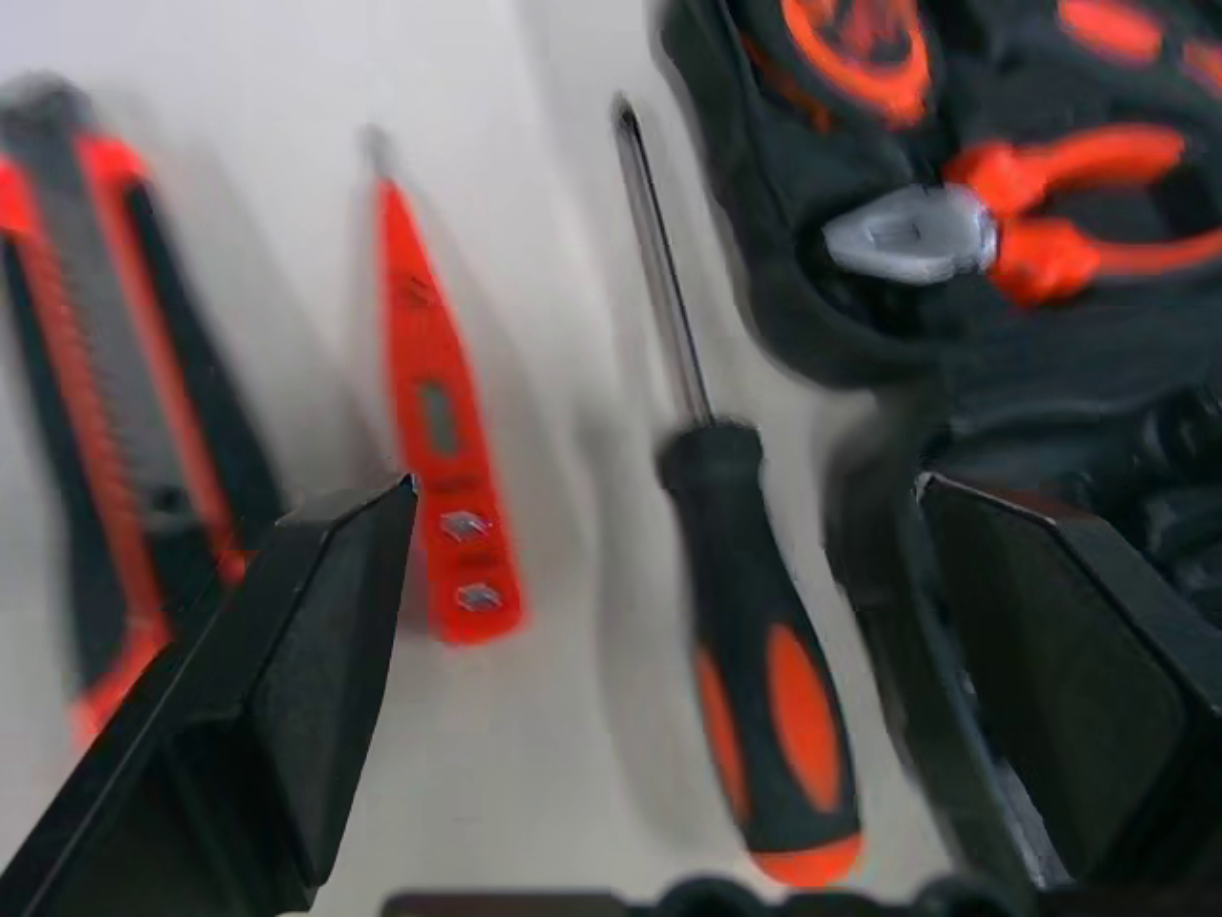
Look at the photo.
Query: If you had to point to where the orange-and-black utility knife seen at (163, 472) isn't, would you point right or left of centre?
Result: right
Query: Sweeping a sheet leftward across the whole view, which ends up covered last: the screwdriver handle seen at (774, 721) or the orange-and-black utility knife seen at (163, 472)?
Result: the orange-and-black utility knife
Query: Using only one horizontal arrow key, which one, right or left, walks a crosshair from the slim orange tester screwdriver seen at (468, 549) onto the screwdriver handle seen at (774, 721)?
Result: right
